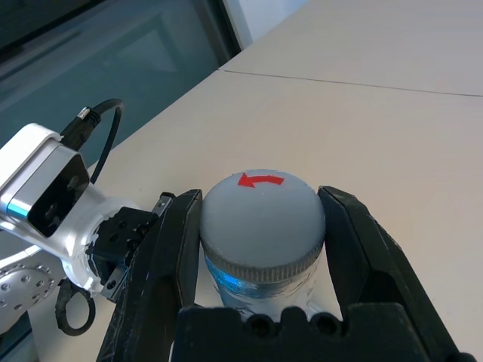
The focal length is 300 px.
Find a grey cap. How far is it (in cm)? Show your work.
Pixel: (262, 226)
Opposite edges: (201, 226), (324, 226)
Size in the image = 324 − 201 = 123 px
Real size ≈ 4.8 cm
Depth = focal length × real size / size in the image = 300 × 4.8 / 123 = 11.7 cm
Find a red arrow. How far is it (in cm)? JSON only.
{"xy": [245, 181], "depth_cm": 12.9}
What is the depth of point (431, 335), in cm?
6.4
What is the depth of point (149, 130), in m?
0.666
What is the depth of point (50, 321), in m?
0.365
